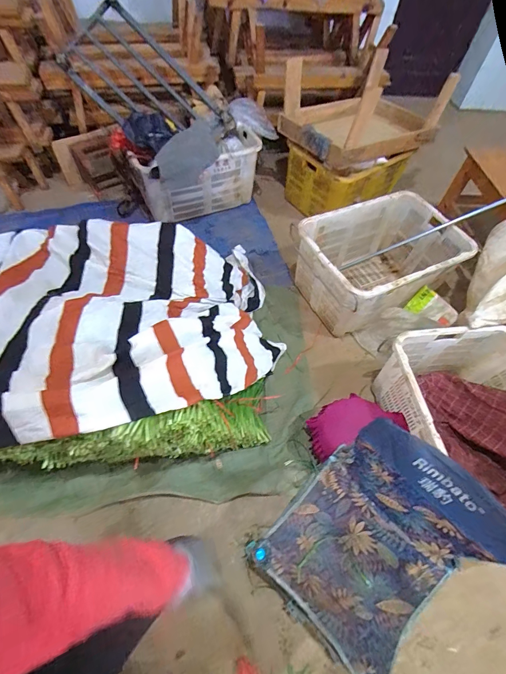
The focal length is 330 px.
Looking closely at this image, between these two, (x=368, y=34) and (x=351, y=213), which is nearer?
(x=351, y=213)

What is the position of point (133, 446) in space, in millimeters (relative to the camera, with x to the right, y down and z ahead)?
(-362, 331, 1004)

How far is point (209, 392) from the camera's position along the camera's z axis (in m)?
1.003

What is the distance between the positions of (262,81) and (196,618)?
238.1 centimetres

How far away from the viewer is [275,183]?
2.073 m

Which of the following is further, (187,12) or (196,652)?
(187,12)

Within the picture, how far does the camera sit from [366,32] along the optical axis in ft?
6.171

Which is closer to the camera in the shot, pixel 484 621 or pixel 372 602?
pixel 372 602

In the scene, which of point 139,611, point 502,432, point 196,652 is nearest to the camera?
point 139,611

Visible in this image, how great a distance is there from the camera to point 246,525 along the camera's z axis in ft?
3.633

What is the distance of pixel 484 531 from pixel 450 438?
0.683 metres

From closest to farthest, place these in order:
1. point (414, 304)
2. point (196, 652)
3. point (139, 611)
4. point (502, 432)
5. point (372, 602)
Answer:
point (139, 611) < point (372, 602) < point (196, 652) < point (502, 432) < point (414, 304)

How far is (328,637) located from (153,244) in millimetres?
1275

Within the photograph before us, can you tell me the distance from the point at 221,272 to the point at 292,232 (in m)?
0.366

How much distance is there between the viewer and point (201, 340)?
1.083 meters

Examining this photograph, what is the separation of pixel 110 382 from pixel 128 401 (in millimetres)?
66

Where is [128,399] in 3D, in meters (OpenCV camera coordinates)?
(-0.318, 0.160, 0.850)

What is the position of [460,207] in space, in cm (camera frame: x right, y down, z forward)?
(107.8, -67.4, 172.8)

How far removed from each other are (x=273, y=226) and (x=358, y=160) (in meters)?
0.561

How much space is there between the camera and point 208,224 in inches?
74.74

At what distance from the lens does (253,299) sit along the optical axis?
159.3cm

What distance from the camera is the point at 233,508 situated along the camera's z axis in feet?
3.694

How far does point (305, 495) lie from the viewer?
893 millimetres
